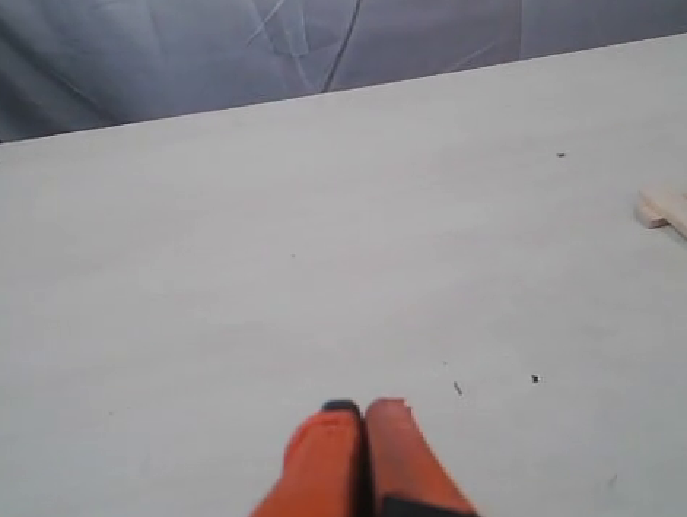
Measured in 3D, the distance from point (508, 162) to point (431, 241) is 12.1 cm.
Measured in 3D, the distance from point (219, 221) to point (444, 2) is 43.8 cm.
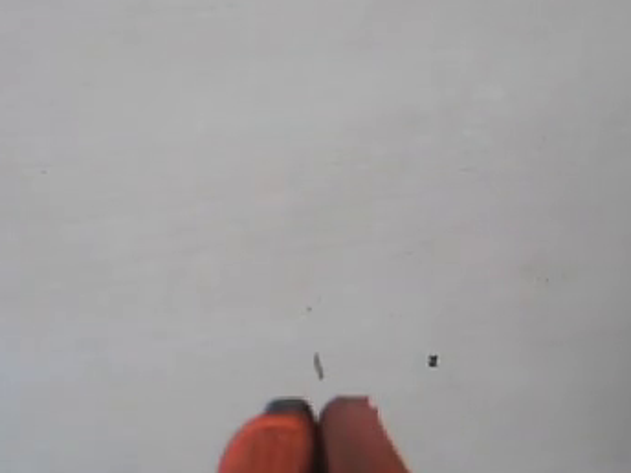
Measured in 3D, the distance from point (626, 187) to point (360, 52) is 10.5 cm.
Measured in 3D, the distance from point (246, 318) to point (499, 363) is 8.7 cm.
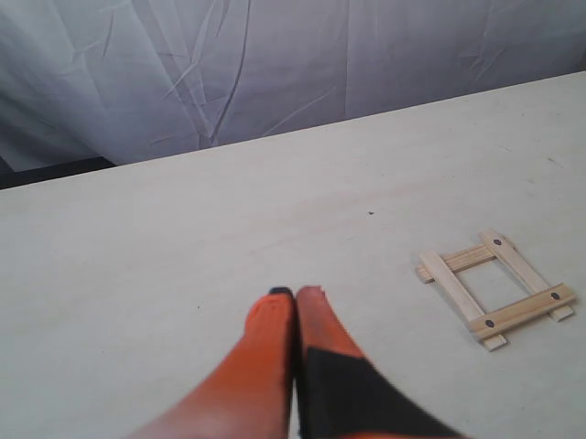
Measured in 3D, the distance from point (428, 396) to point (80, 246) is 39.0 cm.
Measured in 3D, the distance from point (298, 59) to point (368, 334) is 48.8 cm.
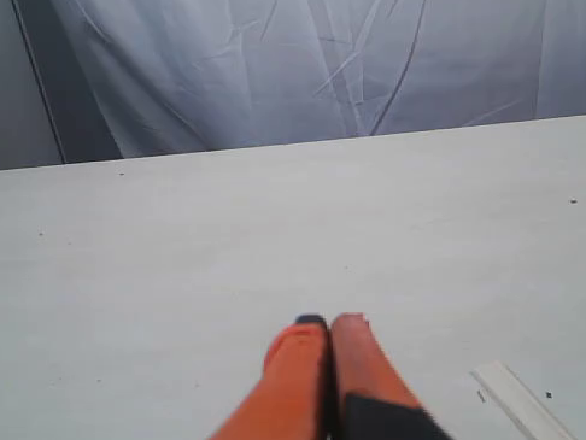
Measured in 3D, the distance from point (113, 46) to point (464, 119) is 51.7 cm.
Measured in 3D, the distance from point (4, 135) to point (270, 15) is 53.7 cm.
